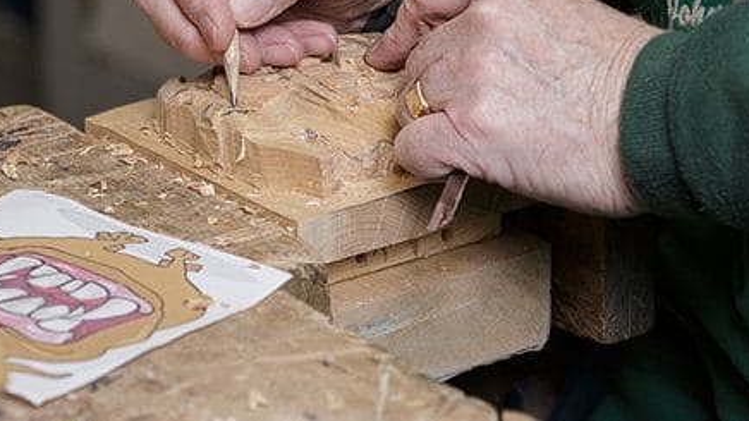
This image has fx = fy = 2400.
[INFO] lens-to-wood carving block @ 299,152 distance: 945 mm
[INFO] estimated 3D distance, the wood carving block @ 299,152 to pixel 449,294: 88 mm
[INFO] estimated depth of pixel 449,294: 975 mm
[INFO] distance from camera to pixel 438,47: 979 mm
[INFO] pixel 292,52 distance from lens: 1044 mm
[INFO] pixel 158,196 z distance from camera: 958 mm
